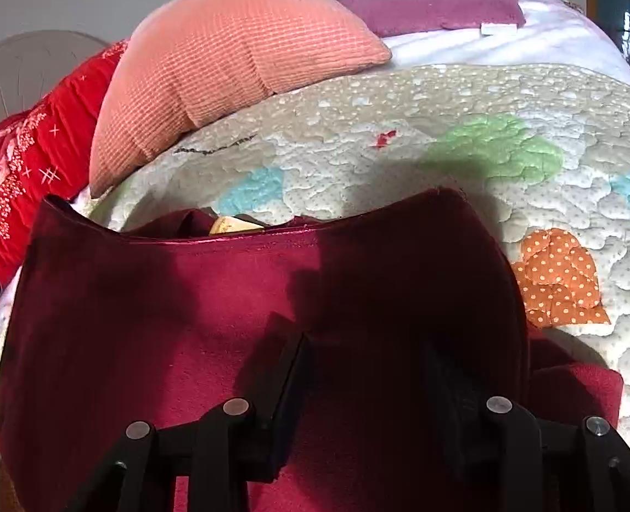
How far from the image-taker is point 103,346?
170 millimetres

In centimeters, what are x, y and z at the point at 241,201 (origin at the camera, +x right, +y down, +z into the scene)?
(-5.7, -4.1, 25.5)

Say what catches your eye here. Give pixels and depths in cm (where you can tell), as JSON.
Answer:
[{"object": "purple towel", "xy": [429, 2], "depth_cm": 40.0}, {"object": "label", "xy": [231, 225]}]

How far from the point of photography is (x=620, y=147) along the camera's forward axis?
0.488 ft

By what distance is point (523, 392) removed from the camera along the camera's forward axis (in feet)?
0.28

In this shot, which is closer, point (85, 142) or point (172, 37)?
point (172, 37)

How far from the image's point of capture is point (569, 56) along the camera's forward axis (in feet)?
0.81

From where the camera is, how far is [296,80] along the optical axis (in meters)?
0.34

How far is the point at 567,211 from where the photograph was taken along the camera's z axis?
0.466 feet

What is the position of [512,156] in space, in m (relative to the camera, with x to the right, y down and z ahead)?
(0.121, -0.063, 0.177)

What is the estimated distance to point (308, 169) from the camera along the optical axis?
0.25 m

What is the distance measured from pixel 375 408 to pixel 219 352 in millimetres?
81

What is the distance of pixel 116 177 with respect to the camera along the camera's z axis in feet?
1.25

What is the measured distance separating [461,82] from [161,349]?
315 mm

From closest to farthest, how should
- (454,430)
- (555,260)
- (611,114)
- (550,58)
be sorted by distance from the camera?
(454,430) < (555,260) < (611,114) < (550,58)

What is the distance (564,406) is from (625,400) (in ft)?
0.12

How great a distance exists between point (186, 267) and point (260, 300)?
55 mm

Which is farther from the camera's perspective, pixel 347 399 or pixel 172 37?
pixel 172 37
